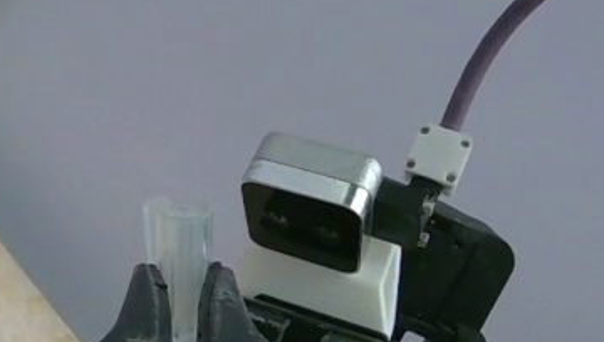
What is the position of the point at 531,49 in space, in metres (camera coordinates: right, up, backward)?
(0.204, 0.110, -0.703)

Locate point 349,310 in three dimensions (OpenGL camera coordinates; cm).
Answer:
(1.6, -4.9, -26.0)

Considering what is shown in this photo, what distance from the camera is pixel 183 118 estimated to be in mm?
769

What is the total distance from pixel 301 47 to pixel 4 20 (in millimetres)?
358

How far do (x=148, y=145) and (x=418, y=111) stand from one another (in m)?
0.283

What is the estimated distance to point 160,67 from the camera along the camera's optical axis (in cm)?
77.6

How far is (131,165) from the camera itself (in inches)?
30.65

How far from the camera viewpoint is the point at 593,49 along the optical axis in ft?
2.273

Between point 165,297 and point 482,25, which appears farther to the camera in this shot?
point 482,25

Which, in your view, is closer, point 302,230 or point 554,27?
point 302,230

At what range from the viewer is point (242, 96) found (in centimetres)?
75.8

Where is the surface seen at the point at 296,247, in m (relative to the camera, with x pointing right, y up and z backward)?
(-0.003, -0.027, -0.257)

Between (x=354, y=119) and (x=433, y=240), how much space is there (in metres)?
0.429

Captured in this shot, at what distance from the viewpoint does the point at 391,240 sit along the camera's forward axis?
0.829ft

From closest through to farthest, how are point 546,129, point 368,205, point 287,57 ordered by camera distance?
1. point 368,205
2. point 546,129
3. point 287,57

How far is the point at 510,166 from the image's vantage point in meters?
0.701

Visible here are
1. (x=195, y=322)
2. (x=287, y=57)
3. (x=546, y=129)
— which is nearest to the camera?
(x=195, y=322)

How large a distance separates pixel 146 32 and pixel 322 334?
60.0 cm

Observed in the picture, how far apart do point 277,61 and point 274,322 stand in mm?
532

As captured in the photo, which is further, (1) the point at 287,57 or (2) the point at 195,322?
(1) the point at 287,57

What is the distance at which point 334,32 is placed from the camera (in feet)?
2.431

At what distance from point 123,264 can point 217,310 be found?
2.269ft

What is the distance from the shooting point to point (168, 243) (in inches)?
5.36
